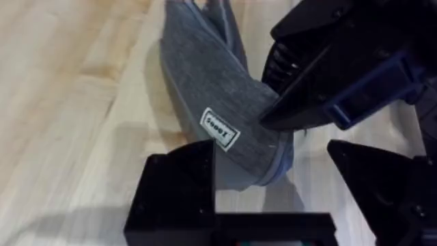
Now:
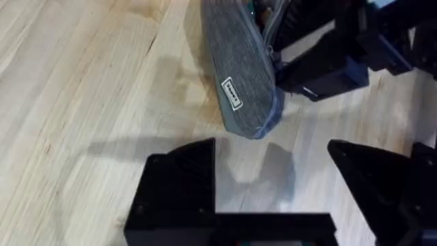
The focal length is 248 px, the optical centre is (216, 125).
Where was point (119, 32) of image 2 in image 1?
[68, 98]
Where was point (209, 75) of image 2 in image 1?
[183, 132]
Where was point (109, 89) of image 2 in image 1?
[58, 167]
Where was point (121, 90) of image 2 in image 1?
[75, 166]
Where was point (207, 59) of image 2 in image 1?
[178, 115]
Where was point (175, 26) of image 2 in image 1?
[136, 85]
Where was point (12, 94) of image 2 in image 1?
out of view
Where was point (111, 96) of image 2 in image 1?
[61, 176]
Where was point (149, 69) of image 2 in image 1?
[109, 135]
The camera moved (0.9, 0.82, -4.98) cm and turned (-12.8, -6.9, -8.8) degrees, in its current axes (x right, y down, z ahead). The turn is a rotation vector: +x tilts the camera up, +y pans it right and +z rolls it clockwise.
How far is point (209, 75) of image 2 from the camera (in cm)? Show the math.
In image 1: (183, 132)
Lens distortion: small
With the camera's turn undone = (183, 132) rotated by (12.8, 6.9, 8.8) degrees = (216, 73)
Parallax in x = 216 − 209 = 7 px, too small to triangulate
Depth ≈ 33.6 cm
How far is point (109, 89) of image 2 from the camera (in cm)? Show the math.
In image 1: (58, 167)
Lens distortion: small
With the camera's turn undone = (58, 167) rotated by (12.8, 6.9, 8.8) degrees = (97, 90)
Parallax in x = 97 − 109 = -12 px
Pixels from centre = 97 − 216 = -119 px
Depth = (focal length × move right − pixels from centre × move ahead) ÷ parallax = (248 × 0.9 − (-119) × (-4.98)) ÷ (-12) = (223.2 − 592.62) ÷ (-12) = -369.42 ÷ (-12) = 30.8 cm
